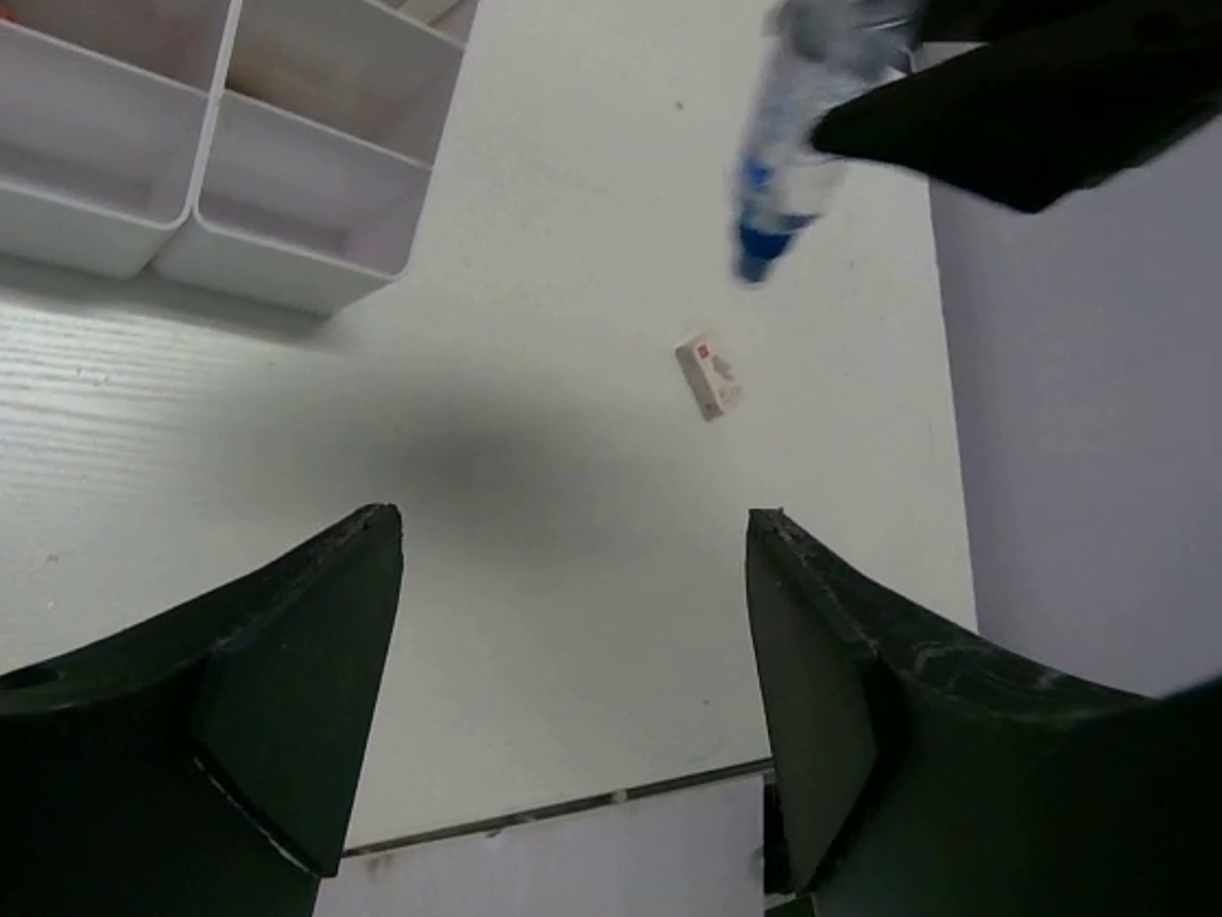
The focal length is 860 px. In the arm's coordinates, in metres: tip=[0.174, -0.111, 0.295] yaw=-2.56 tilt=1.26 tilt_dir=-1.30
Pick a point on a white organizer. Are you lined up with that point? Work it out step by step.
White organizer: at (221, 110)
Spot straight below the gripper: (122, 593)
Error right in the picture ≈ -0.009 m (measured parallel to the ground, though from here the point appears right of the landing spot)
Error up in the picture ≈ 0.183 m
Picture right, in the arm's axes = (cos(yaw), sin(yaw)) = (cos(-2.56), sin(-2.56)) = (-0.836, -0.549)
Picture up, in the arm's axes = (-sin(yaw), cos(yaw)) = (0.549, -0.836)
Move = error right × picture right + error up × picture up = -0.009 × (-0.836, -0.549) + 0.183 × (0.549, -0.836) = (0.108, -0.148) m
Goal = tip + move = (0.174, -0.111) + (0.108, -0.148) = (0.282, -0.259) m
Length of the move = √(0.108² + (-0.148)²) = 0.183 m
Lined up (within 0.02 m)? 0.183 ≥ 0.02, so no
